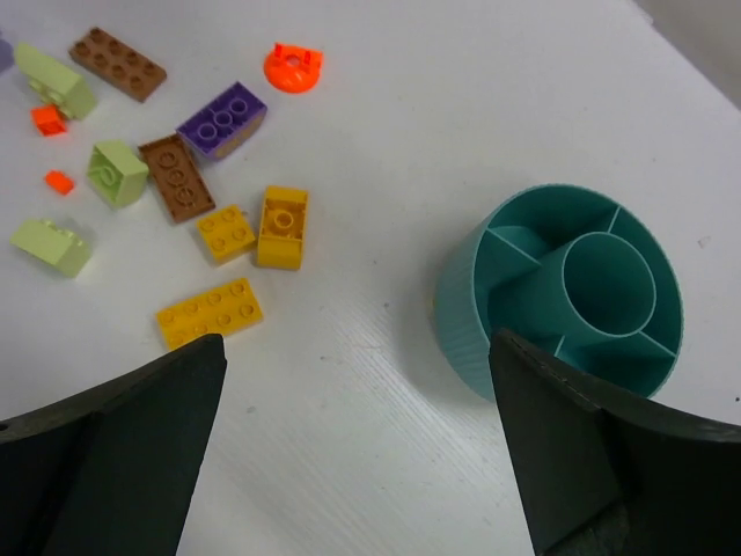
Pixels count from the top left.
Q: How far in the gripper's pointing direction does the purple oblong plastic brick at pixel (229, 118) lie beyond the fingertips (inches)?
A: That'd be 9.2 in.
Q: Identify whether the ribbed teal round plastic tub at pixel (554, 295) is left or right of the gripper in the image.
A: Right, that's it.
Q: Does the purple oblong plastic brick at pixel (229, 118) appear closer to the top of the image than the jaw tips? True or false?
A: True.
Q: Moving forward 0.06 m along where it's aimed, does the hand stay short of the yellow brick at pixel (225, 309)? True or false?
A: true
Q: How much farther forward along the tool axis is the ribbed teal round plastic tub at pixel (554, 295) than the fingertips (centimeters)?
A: About 8.1 cm along the axis.
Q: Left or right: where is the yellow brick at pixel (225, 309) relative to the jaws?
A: The answer is left.
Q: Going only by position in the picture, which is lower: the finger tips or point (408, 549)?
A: In the picture, point (408, 549) appears lower than the finger tips.
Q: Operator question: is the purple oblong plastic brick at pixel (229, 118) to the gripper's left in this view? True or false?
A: true
